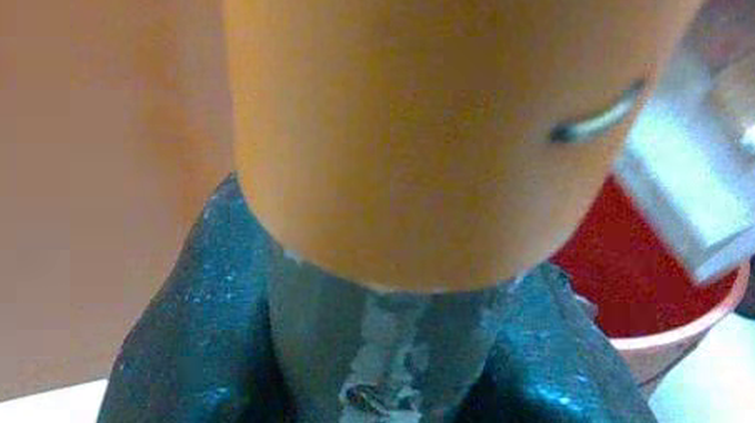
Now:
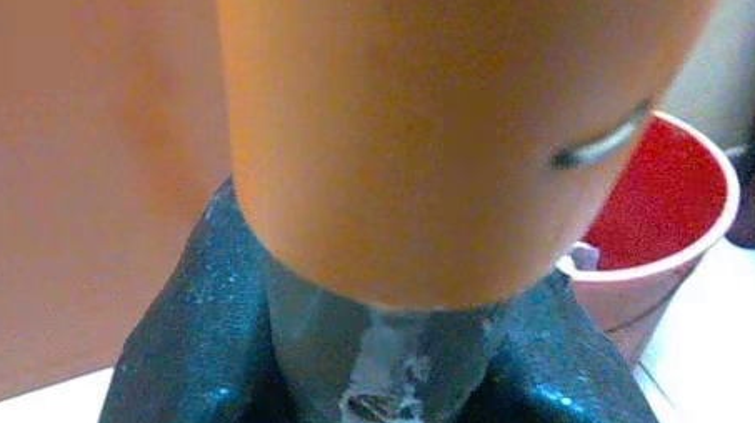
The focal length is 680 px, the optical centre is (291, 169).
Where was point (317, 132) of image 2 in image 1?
moved
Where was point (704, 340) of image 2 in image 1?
[699, 412]
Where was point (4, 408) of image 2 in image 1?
out of view
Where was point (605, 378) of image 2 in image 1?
on the gripper
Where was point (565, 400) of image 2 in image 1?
on the gripper
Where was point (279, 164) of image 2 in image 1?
moved
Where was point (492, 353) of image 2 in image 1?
on the gripper
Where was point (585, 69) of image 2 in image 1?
on the gripper
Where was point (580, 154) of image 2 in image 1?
on the gripper
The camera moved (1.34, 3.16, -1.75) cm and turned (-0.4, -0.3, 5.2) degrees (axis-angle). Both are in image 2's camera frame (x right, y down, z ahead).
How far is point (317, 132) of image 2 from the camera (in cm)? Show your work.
Same point in image 1: it moved, so can't triangulate
Depth ≈ 5.4 cm
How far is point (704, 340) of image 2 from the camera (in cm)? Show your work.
Same point in image 1: (699, 412)
Lens distortion: small
Corrected for the turn = (699, 412) rotated by (0.4, 0.3, -5.2) degrees = (723, 369)
Parallax in y = 369 - 340 = 29 px
Pixels from centre = 369 - 169 = 200 px
Depth = (focal length · move down - pixels from centre · move ahead) / parallax = (680 · 3.16 - 200 · (-1.75)) / 29 = (2148.8 - (-350)) / 29 = 2498.8 / 29 = 86.2 cm
